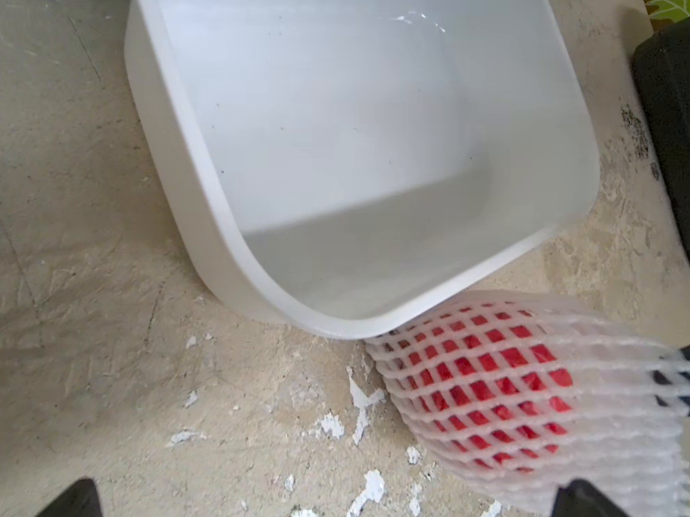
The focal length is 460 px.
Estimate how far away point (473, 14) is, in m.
0.292
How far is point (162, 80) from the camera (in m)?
0.130
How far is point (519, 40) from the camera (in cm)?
28.3
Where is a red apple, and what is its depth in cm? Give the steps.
Location: (480, 389)
Opposite edges: (412, 416), (557, 360)
Span in pixels = √((557 - 412)² + (416 - 360)²) = 155 px
Physical span ≈ 6.3 cm
Depth = focal length · physical span / span in pixels = 460 · 6.3 / 155 = 18.7 cm
